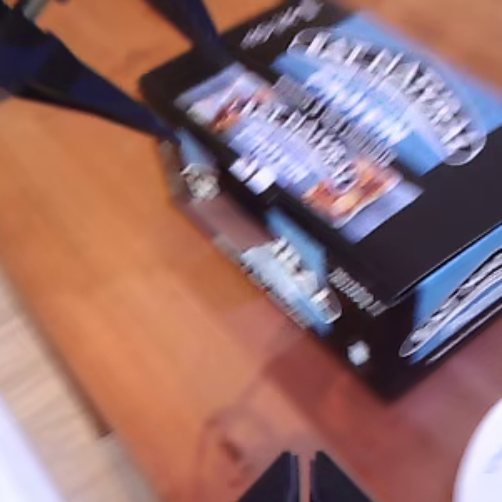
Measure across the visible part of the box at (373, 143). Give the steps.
Real size ≈ 17.0 cm
Opposite edges: (255, 280), (444, 63)
Size in pixels = √((444 − 255)² + (280 − 63)²) = 288 px
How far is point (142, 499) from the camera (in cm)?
40.0
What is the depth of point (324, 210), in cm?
38.2
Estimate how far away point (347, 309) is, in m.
0.384
